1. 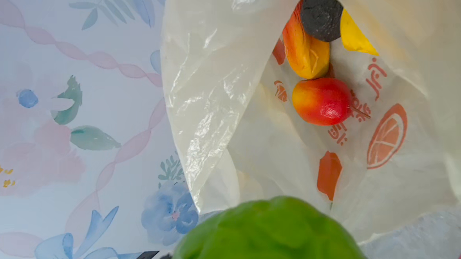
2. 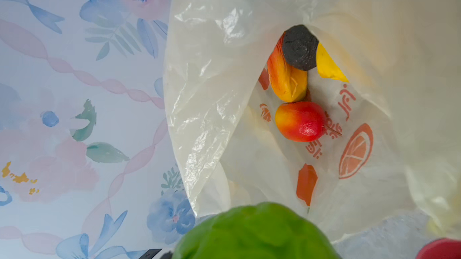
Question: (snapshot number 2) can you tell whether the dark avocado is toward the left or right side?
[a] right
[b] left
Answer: a

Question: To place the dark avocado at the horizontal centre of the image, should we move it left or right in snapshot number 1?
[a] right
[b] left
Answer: b

